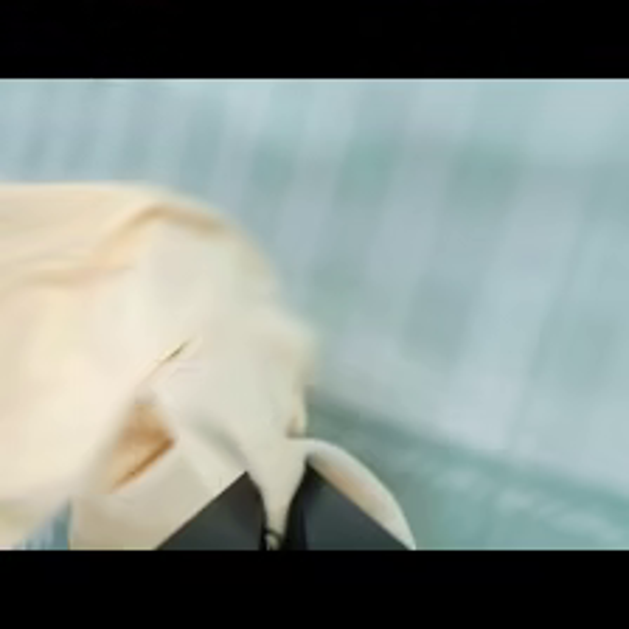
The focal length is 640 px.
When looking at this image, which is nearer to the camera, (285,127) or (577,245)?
(577,245)

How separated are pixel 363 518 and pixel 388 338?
0.863 feet

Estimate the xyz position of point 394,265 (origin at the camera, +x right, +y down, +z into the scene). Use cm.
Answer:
(7.6, -5.3, 40.3)

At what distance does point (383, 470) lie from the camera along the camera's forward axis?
1.282ft

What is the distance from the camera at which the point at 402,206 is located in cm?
40.2

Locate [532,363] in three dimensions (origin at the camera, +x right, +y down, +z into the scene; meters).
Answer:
(0.141, 0.008, 0.351)

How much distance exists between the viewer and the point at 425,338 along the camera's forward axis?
15.29 inches

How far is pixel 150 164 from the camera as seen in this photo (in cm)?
54.5

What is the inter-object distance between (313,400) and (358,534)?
0.286 metres

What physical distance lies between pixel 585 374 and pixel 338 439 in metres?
0.149

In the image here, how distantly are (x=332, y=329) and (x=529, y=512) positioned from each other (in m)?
0.162

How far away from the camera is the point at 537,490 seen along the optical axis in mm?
341

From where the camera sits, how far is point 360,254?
41.8 centimetres

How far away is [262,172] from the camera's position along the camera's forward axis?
18.52 inches

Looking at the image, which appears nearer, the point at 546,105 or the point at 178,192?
the point at 546,105

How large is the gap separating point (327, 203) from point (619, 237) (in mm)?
180

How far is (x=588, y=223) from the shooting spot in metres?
0.338

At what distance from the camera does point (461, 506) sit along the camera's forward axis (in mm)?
362

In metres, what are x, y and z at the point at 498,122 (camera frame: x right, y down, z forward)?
(0.128, -0.130, 0.367)

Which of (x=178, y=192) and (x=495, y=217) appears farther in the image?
(x=178, y=192)

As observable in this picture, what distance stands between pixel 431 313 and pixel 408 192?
7.8 cm
